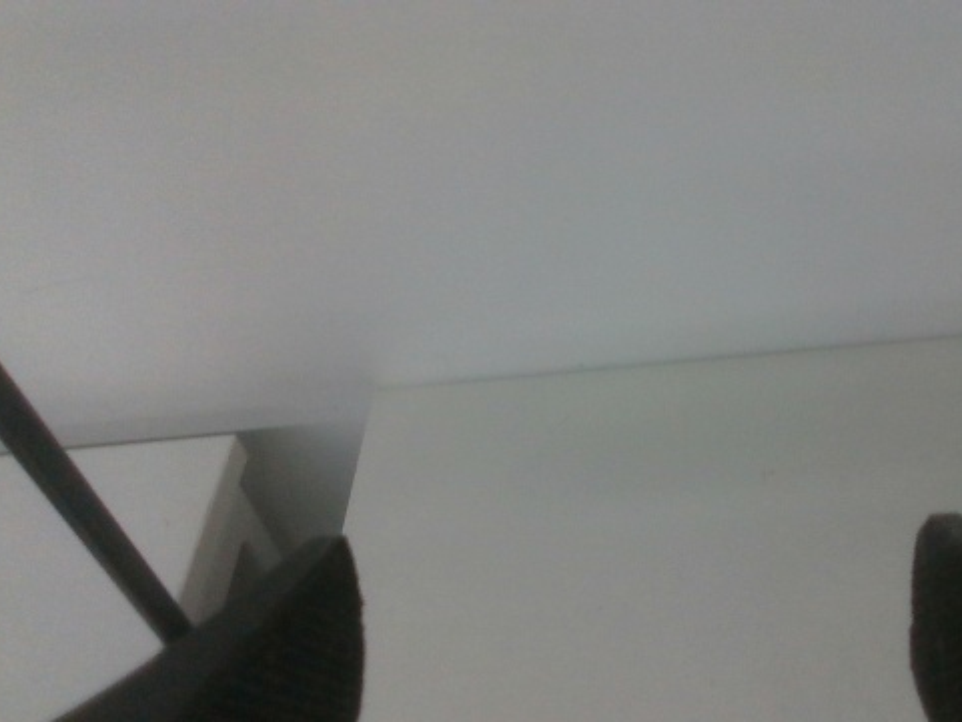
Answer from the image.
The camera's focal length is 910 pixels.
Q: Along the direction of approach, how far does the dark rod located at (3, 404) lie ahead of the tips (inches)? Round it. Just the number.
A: 10
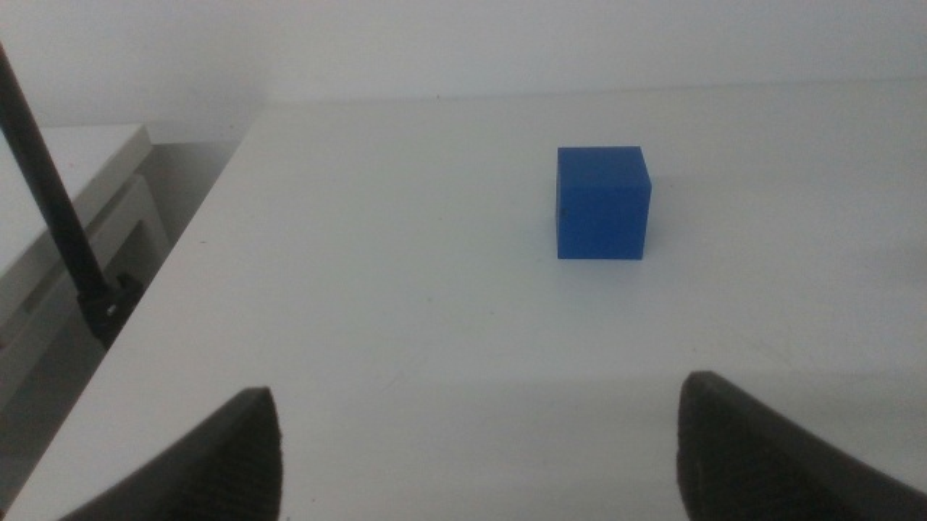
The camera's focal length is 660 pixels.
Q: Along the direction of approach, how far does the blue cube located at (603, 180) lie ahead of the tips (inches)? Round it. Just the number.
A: 10
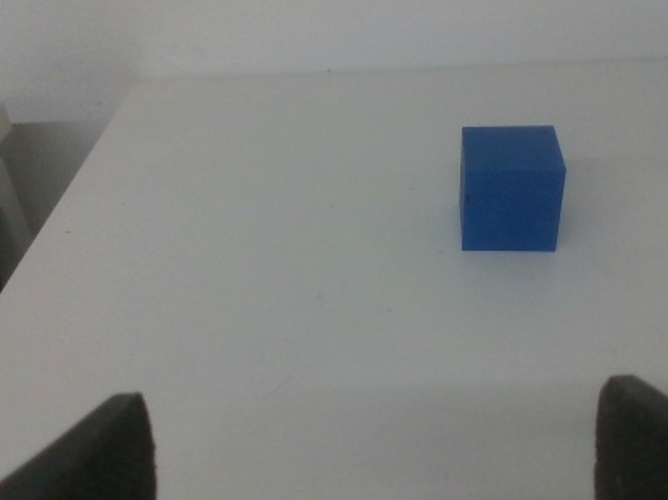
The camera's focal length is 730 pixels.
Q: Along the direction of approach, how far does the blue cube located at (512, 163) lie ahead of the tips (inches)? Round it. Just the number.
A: 10
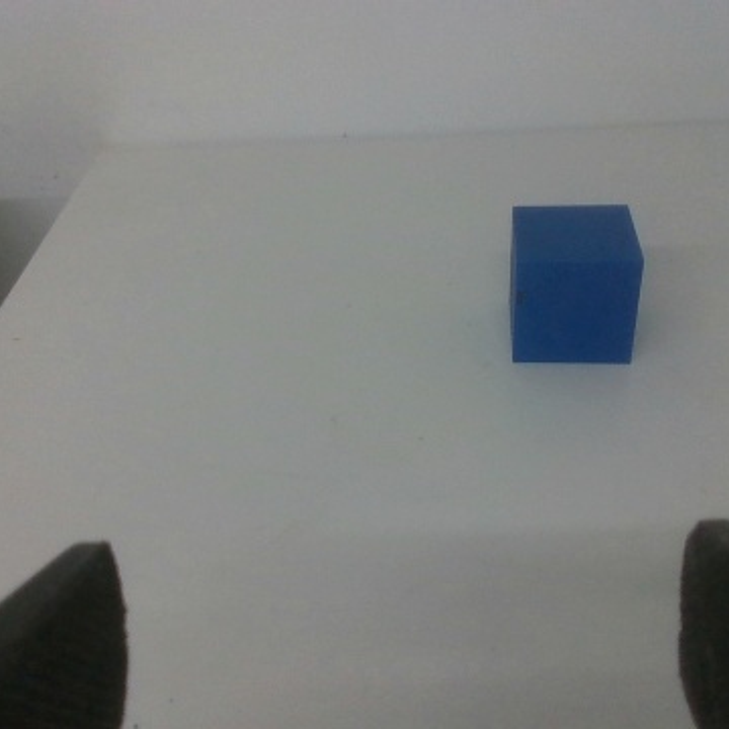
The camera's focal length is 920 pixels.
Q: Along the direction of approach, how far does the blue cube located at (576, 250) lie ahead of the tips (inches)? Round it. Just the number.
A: 10
